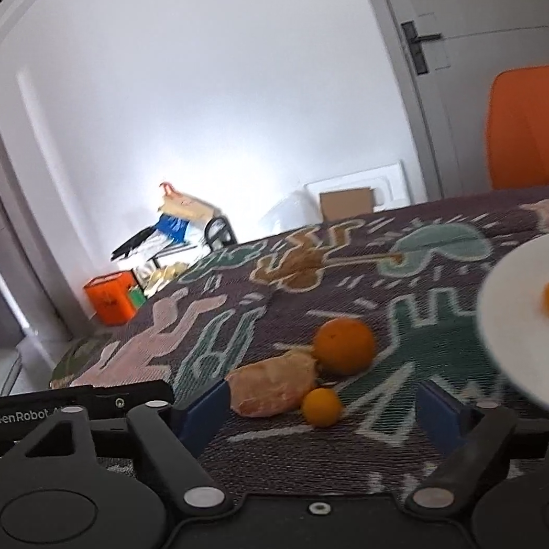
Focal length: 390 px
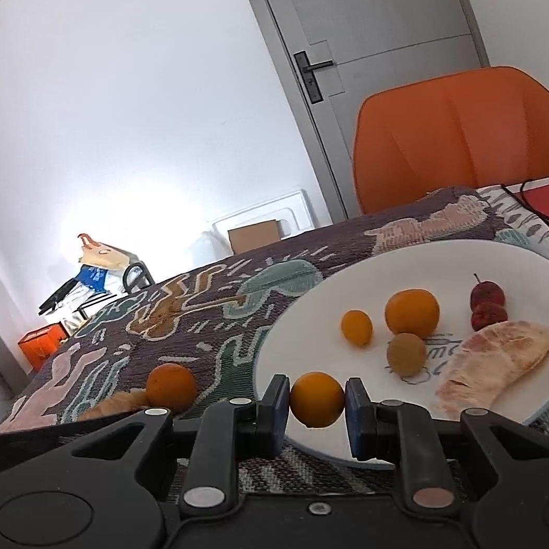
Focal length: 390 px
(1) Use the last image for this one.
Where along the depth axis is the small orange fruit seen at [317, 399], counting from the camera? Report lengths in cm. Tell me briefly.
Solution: Approximately 12.1 cm.
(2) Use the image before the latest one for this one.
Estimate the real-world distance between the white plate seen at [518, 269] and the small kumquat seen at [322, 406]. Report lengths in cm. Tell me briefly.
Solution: 16.6 cm
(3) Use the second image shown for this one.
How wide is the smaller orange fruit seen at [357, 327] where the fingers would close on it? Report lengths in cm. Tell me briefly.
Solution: roughly 2.4 cm
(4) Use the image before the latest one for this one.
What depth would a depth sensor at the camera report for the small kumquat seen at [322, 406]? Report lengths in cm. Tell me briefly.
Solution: Close to 22.9 cm.
